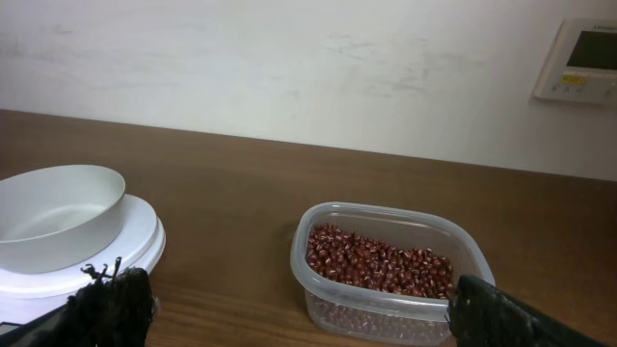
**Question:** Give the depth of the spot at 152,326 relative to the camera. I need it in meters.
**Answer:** approx. 0.27 meters

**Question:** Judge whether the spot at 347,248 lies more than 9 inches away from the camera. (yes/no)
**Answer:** yes

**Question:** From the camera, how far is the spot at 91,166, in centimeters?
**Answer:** approx. 33 centimeters

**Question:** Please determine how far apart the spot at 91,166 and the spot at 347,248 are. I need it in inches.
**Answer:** approx. 11 inches

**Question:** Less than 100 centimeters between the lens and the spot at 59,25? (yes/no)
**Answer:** yes

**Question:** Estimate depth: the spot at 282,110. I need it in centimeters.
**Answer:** approx. 60 centimeters

